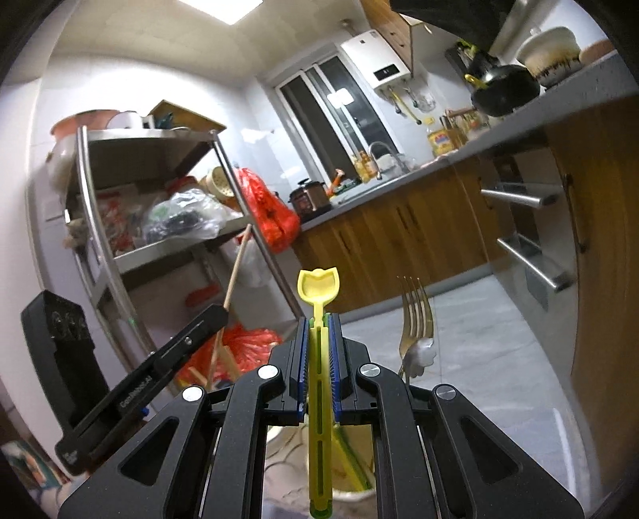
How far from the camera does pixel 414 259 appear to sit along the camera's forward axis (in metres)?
1.473

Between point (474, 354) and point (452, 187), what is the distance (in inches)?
36.77

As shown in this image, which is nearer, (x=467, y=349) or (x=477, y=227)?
(x=467, y=349)

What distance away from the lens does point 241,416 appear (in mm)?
60

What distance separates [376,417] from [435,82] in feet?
6.614

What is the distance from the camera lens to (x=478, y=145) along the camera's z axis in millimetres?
615

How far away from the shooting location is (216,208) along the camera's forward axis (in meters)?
0.676

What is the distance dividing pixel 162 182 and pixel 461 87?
1.997 metres

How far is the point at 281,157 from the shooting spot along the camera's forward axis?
2007 mm

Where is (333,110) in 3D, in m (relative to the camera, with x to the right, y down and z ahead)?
(0.126, -1.427, 1.974)

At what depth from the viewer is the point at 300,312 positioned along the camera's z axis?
0.915 meters

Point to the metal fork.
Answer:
(416, 315)

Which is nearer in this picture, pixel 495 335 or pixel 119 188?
pixel 119 188

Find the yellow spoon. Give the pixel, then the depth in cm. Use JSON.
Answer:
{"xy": [318, 288], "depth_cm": 14.4}

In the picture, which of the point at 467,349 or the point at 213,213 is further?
the point at 467,349

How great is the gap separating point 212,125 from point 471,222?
1.484 m

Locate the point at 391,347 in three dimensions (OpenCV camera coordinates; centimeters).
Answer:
(39.2, 45.2, 125.4)

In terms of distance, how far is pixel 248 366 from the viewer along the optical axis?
2.019 ft

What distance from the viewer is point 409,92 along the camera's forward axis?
1548mm
